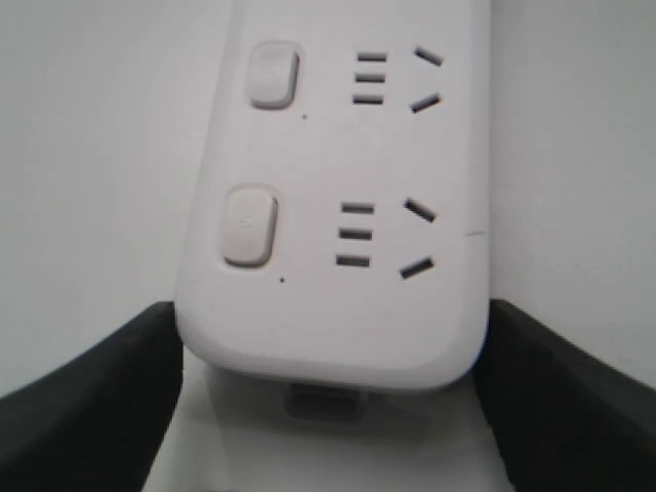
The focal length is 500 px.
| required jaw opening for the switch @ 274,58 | 13 millimeters. |
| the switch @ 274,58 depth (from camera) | 134 millimeters. |
